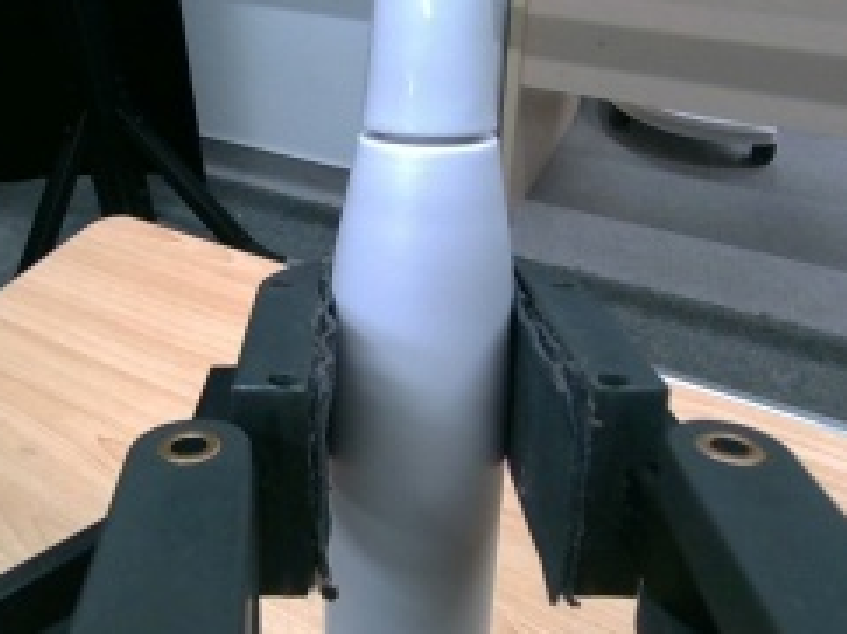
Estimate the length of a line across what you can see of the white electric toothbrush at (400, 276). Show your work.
Actual span ≈ 2.2 cm
Endpoints: (333, 275), (512, 278)
Apparent span = sqrt((512 - 333)^2 + (278 - 275)^2) = 179 px
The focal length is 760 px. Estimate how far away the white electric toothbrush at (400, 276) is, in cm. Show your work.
Depth = focal length * actual span / apparent span = 760 * 2.2 / 179 = 9.3 cm
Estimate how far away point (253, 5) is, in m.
1.511
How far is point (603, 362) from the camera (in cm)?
7.8
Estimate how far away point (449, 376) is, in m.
0.091
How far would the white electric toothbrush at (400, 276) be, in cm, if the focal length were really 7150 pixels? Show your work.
Depth = focal length * actual span / apparent span = 7150 * 2.2 / 179 = 87.9 cm
